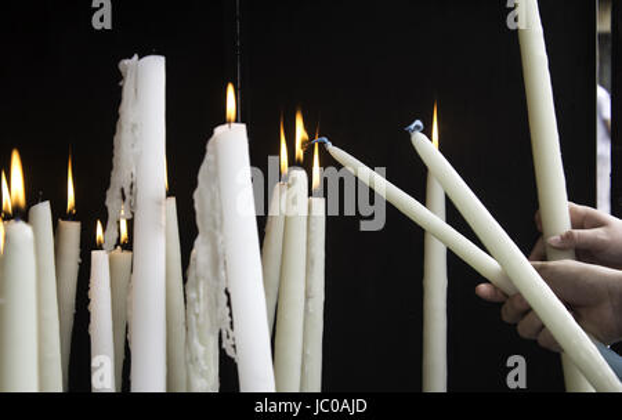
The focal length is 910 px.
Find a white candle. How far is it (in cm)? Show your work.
Position in the image: (149, 230)
Endpoints: (147, 390), (149, 55)
Apparent size = √((149 - 147)² + (390 - 55)²) = 335 px
Physical size ≈ 29.8 cm
Depth = focal length · physical size / apparent size = 910 · 29.8 / 335 = 80.9 cm
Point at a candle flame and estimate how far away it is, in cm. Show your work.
Position in the image: (17, 183)
Endpoints: (15, 149), (20, 210)
Apparent size = √((20 - 15)² + (210 - 149)²) = 61 px
Physical size ≈ 5.2 cm
Depth = focal length · physical size / apparent size = 910 · 5.2 / 61 = 77.6 cm
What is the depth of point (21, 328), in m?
0.670
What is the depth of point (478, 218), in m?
0.836
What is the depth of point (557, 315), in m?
0.785
